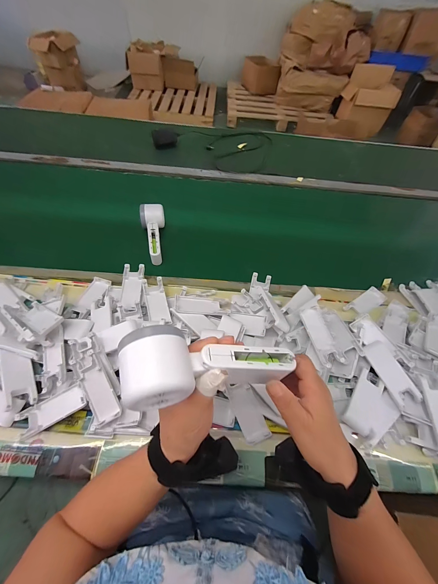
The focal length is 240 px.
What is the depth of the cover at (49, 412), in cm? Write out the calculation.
Edge pixels: (20, 438), (86, 399)
Real size ≈ 11.4 cm
Size in the image = √((86 - 20)² + (438 - 399)²) = 77 px
Distance = focal length × real size / size in the image = 240 × 11.4 / 77 = 35.5 cm
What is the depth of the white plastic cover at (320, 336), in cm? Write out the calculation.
Edge pixels: (301, 311), (328, 365)
Real size ≈ 10.6 cm
Size in the image = √((328 - 301)² + (365 - 311)²) = 60 px
Distance = focal length × real size / size in the image = 240 × 10.6 / 60 = 42.4 cm
